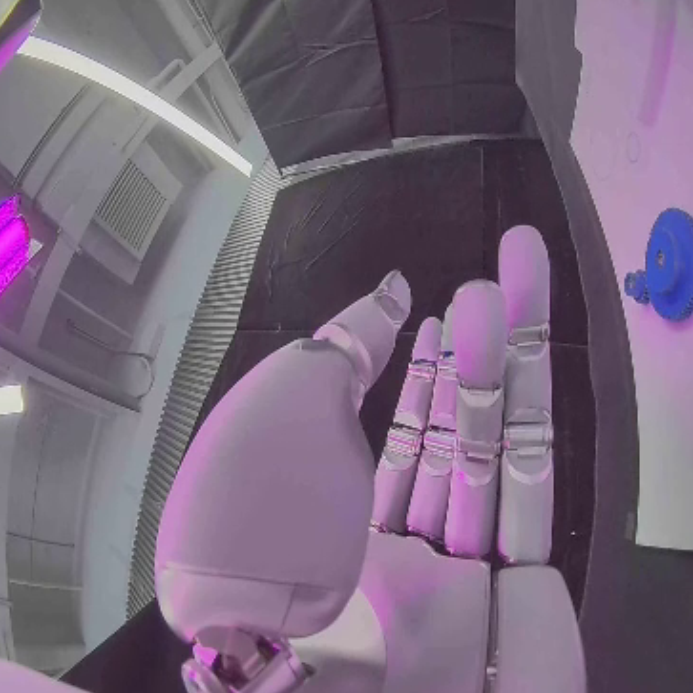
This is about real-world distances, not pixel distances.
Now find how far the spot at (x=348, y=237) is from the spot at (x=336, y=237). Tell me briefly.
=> Roughly 0.057 m.
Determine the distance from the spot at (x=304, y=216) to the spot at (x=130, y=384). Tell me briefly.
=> Roughly 1.408 m.
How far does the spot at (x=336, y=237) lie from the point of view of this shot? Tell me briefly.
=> Looks like 1.056 m.
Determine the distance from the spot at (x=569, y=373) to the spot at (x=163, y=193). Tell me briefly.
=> About 2.440 m.
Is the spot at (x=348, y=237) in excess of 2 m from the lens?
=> No.
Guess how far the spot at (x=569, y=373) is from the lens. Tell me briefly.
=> 0.548 m or so.
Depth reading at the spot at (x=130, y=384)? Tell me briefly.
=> Approximately 1.359 m.
